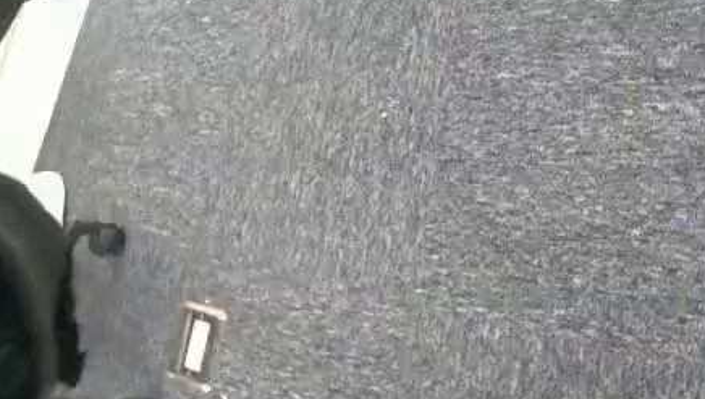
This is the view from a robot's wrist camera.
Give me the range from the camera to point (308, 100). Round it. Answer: around 3ft
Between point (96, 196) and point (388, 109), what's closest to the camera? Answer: point (388, 109)
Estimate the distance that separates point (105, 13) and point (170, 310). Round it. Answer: around 3ft
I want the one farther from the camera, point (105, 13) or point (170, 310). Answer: point (105, 13)
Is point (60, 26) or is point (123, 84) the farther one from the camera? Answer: point (60, 26)
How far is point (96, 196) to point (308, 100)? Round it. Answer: around 2ft
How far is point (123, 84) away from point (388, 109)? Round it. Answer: around 3ft
